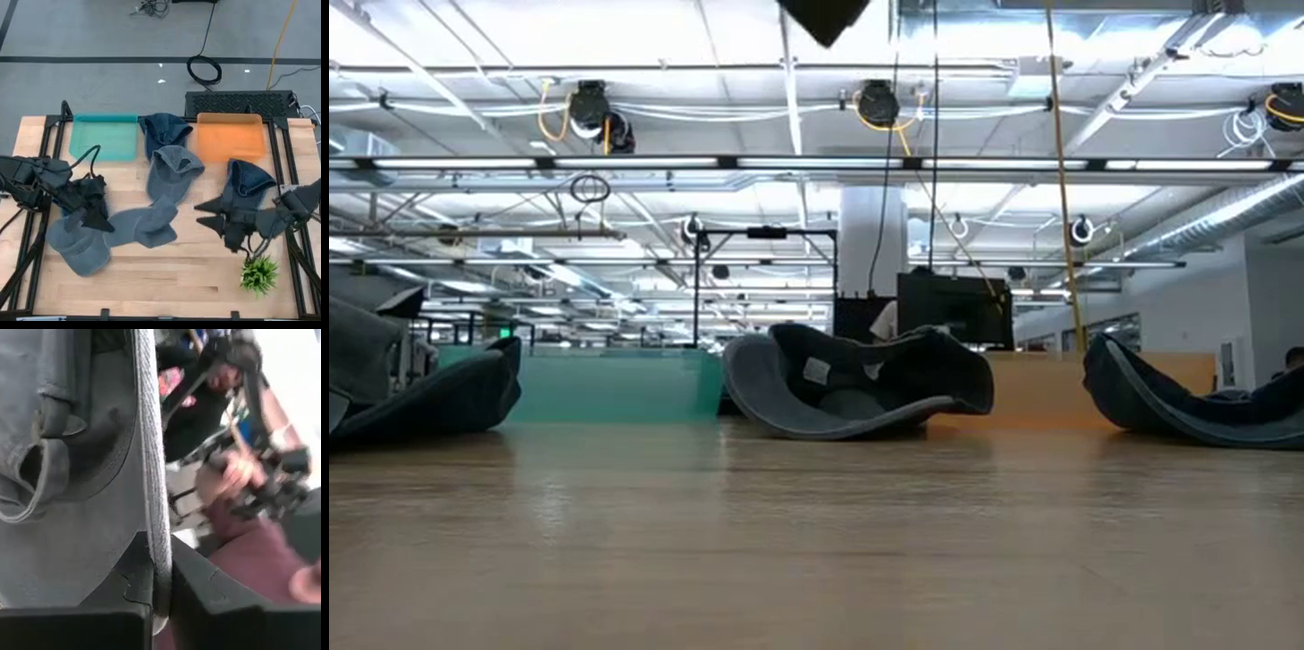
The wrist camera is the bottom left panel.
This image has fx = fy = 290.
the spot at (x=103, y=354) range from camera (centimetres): 13.7
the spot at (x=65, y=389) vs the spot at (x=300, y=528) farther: spot at (x=300, y=528)
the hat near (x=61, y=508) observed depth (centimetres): 14.6
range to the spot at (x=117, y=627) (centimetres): 3.5
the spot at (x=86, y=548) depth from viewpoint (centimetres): 13.8
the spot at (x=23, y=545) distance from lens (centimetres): 15.2
